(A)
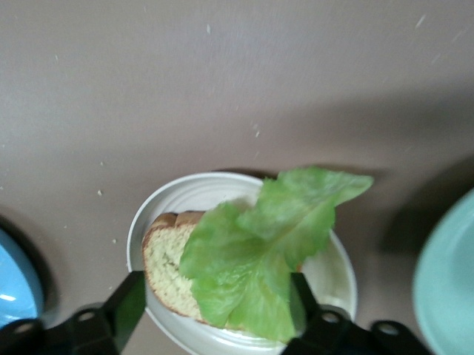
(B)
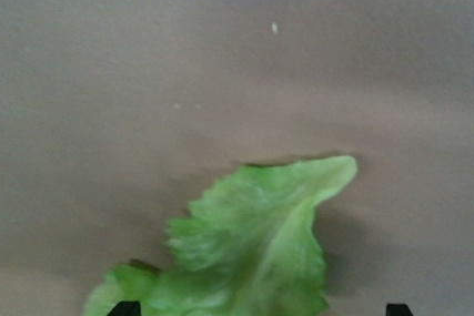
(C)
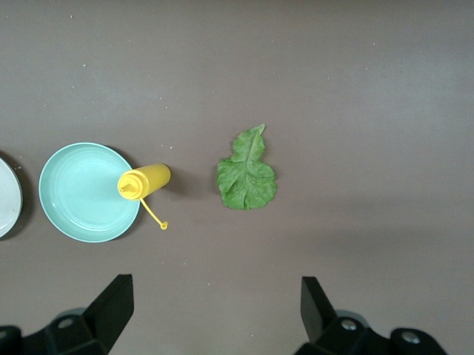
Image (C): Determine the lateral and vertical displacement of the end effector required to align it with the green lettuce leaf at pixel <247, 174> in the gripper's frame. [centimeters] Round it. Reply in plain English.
Before approaching the green lettuce leaf at pixel <247, 174>, the arm must first move 3 centimeters right and 2 centimeters up.
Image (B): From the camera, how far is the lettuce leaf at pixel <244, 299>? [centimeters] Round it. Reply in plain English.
The distance between the camera and the lettuce leaf at pixel <244, 299> comes out to 16 centimeters.
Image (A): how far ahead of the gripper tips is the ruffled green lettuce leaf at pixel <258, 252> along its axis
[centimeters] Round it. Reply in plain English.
The approach-axis offset between the TCP and the ruffled green lettuce leaf at pixel <258, 252> is 2 centimeters.
